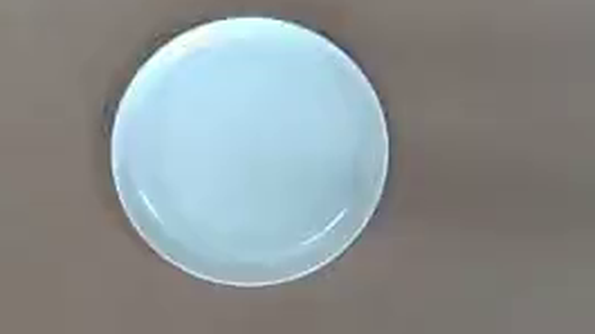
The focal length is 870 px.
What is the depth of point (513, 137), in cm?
59.9
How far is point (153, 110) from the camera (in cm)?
58.3
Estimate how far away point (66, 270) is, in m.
0.620
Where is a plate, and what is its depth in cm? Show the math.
Position in the image: (250, 128)
Endpoints: (111, 152), (387, 152)
Size in pixels = 387 - 111 = 276 px
True size ≈ 18.5 cm
Depth = focal length × true size / size in pixels = 870 × 18.5 / 276 = 58.3 cm
